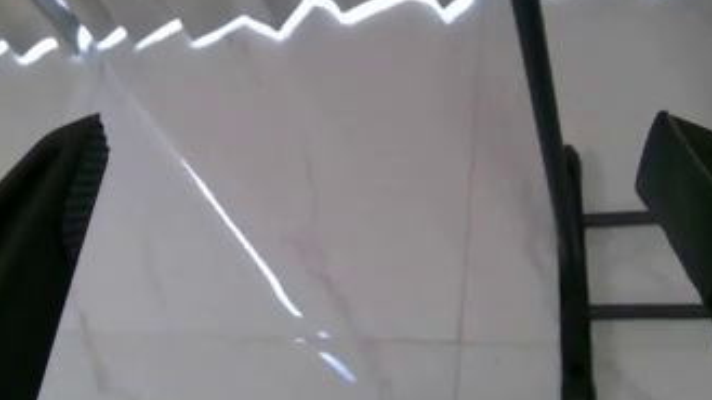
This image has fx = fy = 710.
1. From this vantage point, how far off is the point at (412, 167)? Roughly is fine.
It's about 44 inches away.
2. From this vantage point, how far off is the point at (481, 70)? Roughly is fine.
It's about 47 inches away.
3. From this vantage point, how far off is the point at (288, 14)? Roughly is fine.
It's about 56 inches away.
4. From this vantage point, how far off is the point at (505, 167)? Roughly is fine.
It's about 42 inches away.
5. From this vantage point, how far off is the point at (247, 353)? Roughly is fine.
It's about 40 inches away.
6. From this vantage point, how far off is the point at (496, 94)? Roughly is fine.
It's about 46 inches away.
